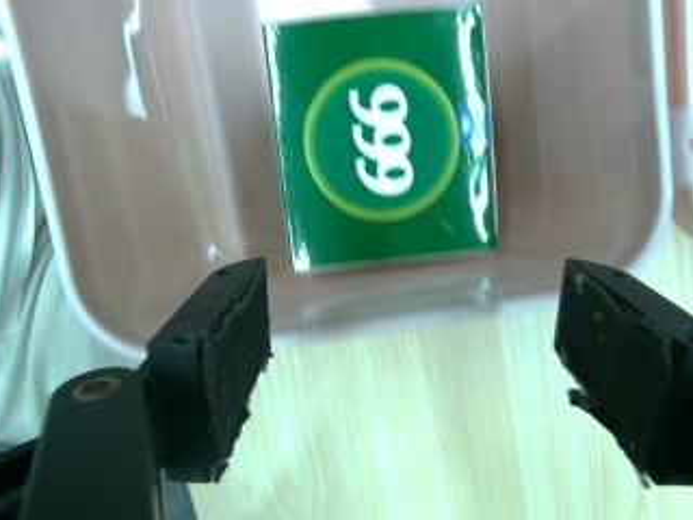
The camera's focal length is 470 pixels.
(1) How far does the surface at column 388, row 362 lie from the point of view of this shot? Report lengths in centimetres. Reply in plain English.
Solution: Its depth is about 25.7cm.
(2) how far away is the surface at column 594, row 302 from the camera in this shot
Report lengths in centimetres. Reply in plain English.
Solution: Roughly 8.3cm.
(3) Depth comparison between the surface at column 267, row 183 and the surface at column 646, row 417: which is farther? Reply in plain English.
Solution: The surface at column 267, row 183, it's more distant.
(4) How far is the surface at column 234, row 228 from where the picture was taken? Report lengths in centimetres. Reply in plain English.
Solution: It's about 24.8cm away.
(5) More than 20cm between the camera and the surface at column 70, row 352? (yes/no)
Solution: yes
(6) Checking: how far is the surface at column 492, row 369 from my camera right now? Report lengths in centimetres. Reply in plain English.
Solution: Depth: 25.7cm.
